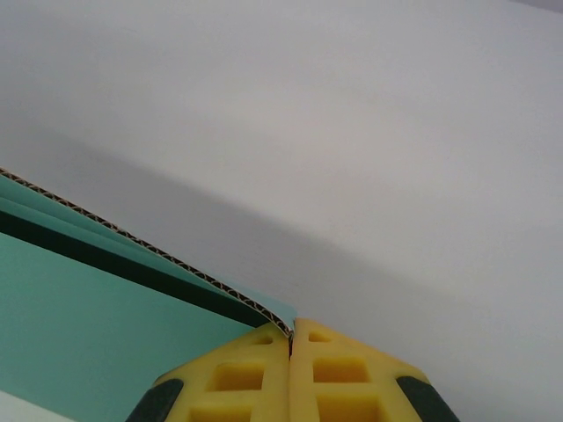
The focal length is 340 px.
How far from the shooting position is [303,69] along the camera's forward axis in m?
0.34

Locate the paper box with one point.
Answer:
(97,325)

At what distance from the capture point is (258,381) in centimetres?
7.2

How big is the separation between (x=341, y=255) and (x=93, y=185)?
187 millimetres

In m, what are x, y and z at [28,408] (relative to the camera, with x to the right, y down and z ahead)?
(-0.132, 0.102, 0.176)

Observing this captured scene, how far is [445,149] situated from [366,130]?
0.234 ft

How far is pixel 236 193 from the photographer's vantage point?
25.9 cm

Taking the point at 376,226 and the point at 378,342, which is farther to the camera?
the point at 376,226

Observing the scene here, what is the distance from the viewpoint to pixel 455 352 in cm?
21.2

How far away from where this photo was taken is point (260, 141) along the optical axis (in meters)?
0.29

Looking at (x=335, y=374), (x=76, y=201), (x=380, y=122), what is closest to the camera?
(x=335, y=374)

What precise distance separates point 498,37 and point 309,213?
34.6 centimetres

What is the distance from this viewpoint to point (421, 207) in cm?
26.7

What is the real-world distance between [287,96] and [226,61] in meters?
0.07

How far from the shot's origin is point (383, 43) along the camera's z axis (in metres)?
0.38

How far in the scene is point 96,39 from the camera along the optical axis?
338mm

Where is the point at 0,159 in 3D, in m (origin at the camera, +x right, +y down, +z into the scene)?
(-0.213, -0.038, 0.256)

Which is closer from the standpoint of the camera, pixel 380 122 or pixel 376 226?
pixel 376 226
